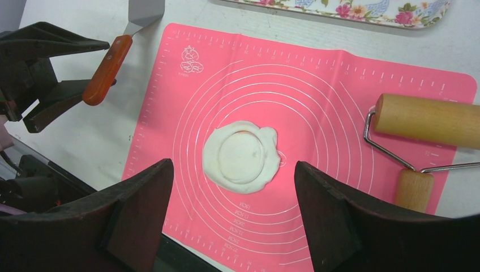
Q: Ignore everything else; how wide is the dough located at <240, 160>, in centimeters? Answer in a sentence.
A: The true width of the dough located at <240, 160> is 10.5 cm.
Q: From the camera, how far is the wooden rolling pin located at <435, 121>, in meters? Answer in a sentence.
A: From where the picture was taken, the wooden rolling pin located at <435, 121> is about 0.221 m away.
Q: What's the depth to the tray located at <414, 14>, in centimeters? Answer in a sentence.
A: The camera sees the tray located at <414, 14> at a depth of 26.1 cm.
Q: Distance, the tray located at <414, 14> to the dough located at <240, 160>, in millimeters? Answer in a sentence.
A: The 3D distance between the tray located at <414, 14> and the dough located at <240, 160> comes to 253 mm.
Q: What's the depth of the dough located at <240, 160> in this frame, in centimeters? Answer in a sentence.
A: The z-distance from the camera to the dough located at <240, 160> is 31.8 cm.
